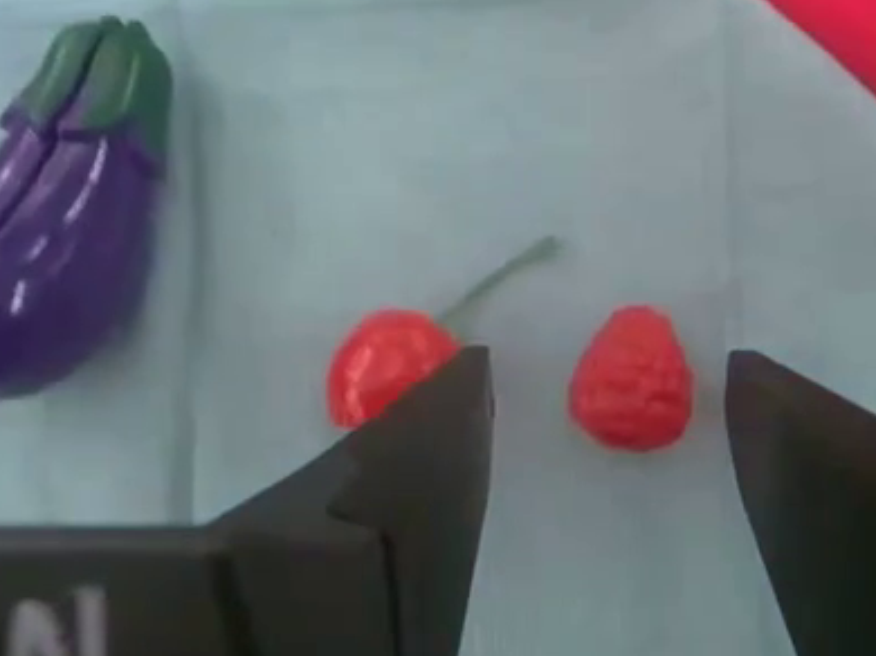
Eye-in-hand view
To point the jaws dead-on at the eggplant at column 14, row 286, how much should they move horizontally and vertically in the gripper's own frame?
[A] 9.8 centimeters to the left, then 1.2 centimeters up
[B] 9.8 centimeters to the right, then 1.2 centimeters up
[A]
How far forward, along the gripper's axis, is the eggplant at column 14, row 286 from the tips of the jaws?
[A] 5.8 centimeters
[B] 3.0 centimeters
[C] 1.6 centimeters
[C]
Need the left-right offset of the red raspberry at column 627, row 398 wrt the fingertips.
0.5 centimeters to the right
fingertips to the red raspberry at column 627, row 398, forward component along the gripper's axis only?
1.9 centimeters
